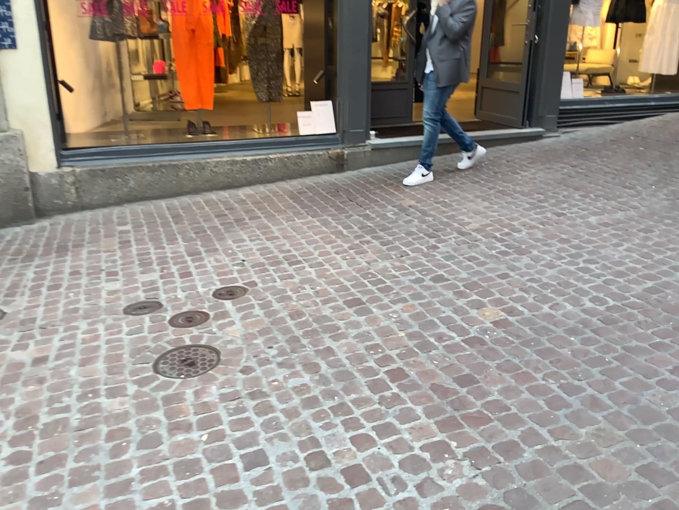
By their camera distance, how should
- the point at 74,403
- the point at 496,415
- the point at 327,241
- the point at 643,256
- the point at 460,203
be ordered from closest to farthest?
the point at 496,415 < the point at 74,403 < the point at 643,256 < the point at 327,241 < the point at 460,203

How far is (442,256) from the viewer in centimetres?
377

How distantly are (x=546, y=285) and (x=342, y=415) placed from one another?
1515mm

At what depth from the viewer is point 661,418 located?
2187 mm

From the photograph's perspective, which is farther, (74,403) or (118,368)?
(118,368)

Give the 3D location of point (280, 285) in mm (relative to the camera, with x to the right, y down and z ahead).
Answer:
(-331, 173, 3516)

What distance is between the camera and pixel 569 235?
3952 millimetres

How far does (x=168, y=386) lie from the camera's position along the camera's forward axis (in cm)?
258

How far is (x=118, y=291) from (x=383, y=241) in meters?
1.66

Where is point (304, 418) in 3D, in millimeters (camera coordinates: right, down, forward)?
(-130, 605, 2315)

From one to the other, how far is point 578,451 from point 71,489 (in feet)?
5.41

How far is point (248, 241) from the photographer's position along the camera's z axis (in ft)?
13.9

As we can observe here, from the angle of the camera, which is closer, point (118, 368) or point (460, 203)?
point (118, 368)

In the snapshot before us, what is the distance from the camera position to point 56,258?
4095 mm

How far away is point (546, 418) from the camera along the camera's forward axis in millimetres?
2232

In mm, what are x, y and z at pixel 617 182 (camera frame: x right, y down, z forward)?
(2190, -573, 4952)

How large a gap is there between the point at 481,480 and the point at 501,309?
1.25 meters

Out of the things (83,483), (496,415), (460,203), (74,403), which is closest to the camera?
(83,483)

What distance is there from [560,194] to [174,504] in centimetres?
379

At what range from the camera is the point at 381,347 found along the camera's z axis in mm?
2784

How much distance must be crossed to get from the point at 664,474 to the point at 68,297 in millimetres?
3008

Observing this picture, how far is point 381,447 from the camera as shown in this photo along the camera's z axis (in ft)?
7.00

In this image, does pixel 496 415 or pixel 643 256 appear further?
pixel 643 256
